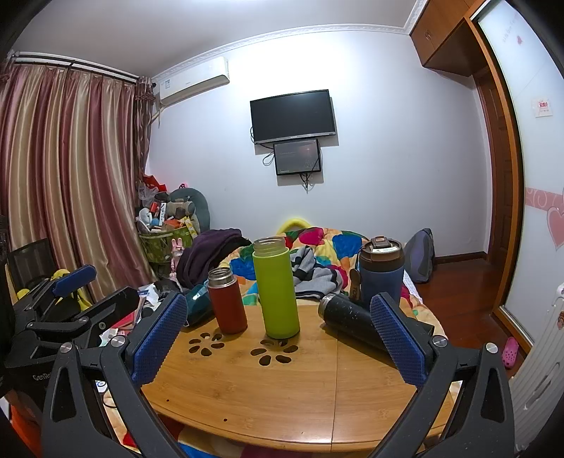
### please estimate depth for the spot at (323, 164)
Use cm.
184.2 centimeters

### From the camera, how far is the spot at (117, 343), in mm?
61 millimeters

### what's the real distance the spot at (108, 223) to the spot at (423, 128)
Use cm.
302.9 centimeters

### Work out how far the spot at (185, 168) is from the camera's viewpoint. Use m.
2.128 meters

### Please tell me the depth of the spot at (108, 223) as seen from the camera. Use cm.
153.2 centimeters

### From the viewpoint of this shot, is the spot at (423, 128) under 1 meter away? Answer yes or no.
No

